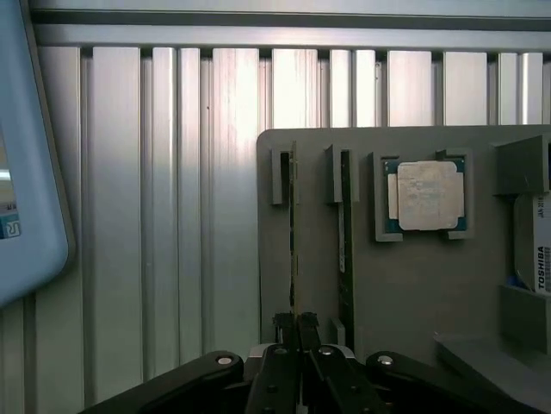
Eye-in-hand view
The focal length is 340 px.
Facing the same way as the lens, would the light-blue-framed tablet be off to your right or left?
Left.

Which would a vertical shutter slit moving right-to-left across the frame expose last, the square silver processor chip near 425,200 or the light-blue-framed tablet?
The light-blue-framed tablet.

